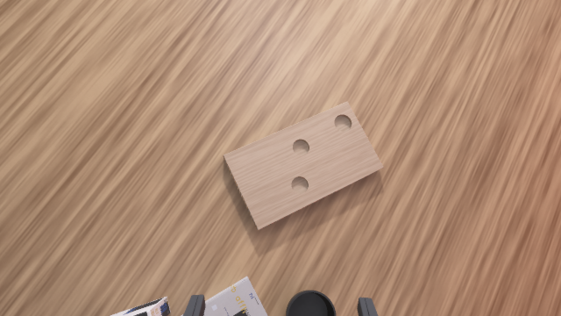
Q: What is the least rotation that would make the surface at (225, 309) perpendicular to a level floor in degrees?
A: 90
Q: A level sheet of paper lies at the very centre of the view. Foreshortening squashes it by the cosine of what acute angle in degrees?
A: 16
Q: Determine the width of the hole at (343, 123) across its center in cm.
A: 2
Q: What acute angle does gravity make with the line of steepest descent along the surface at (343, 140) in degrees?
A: 90
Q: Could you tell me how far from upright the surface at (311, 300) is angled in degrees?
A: 90
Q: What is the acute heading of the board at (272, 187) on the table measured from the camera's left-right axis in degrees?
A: 26
